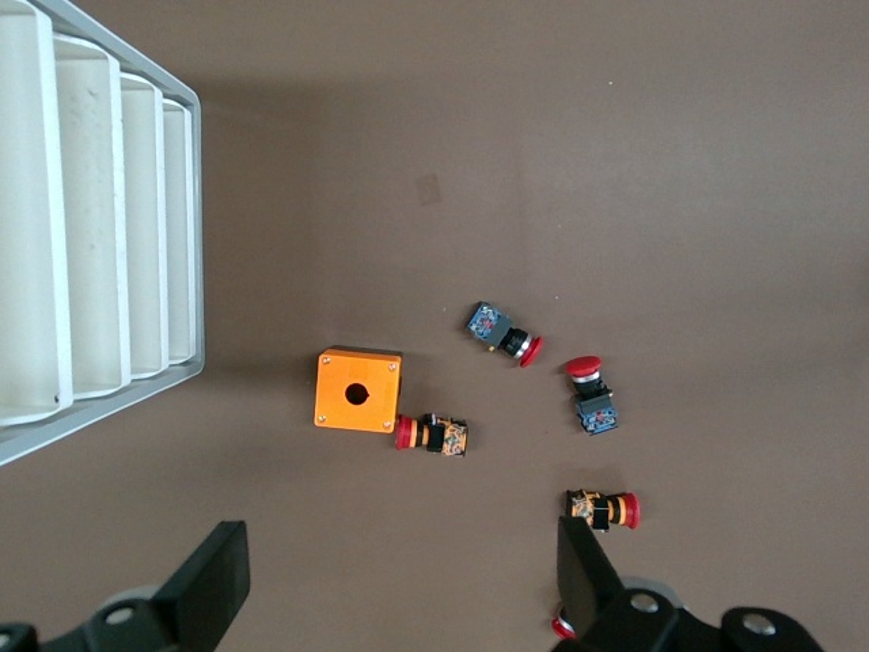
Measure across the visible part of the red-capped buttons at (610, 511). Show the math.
Physical span ≈ 7.9 cm
Edges: (565, 508), (640, 514)
Span in pixels = √((640 − 565)² + (514 − 508)²) = 75 px
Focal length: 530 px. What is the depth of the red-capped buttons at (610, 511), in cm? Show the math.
Depth = focal length × physical span ÷ span in pixels = 530 × 7.9 ÷ 75 = 55.8 cm
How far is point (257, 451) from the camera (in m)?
0.577
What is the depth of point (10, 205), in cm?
32.8
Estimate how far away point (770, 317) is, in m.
0.567
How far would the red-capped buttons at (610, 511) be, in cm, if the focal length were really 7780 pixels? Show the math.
Depth = focal length × physical span ÷ span in pixels = 7780 × 7.9 ÷ 75 = 819.5 cm
